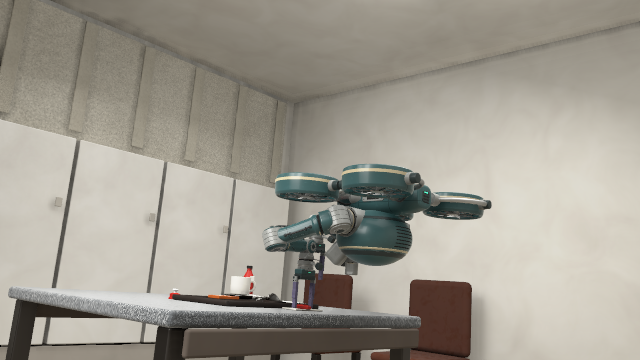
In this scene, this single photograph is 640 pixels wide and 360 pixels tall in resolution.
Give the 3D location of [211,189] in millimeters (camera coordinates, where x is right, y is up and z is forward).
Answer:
(-894, -78, 4510)

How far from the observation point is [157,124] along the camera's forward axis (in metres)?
4.36

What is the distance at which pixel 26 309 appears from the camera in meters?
2.28

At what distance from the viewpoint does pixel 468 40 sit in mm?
3990

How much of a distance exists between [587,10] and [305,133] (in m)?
2.77

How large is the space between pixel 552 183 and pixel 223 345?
2.85m

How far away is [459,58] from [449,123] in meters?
0.51

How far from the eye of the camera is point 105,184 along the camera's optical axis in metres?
3.84

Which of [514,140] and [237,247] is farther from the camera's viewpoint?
[237,247]

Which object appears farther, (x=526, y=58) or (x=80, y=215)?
(x=526, y=58)

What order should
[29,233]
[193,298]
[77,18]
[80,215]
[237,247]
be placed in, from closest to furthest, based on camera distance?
[193,298] < [29,233] < [80,215] < [77,18] < [237,247]

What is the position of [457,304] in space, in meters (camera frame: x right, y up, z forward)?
(0.934, -0.845, 3.718)

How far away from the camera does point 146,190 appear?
13.352 feet

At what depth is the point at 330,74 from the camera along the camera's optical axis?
4.82 metres

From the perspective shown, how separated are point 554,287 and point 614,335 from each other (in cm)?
43.8

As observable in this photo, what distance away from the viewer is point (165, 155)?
4.39 meters

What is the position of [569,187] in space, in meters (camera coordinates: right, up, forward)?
(1.658, -0.050, 3.638)

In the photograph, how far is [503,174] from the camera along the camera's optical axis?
3966mm

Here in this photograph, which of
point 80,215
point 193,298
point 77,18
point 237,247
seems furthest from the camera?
point 237,247

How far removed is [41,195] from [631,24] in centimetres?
398.2

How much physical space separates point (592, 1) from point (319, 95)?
2.63m

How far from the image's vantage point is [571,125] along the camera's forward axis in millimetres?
3709
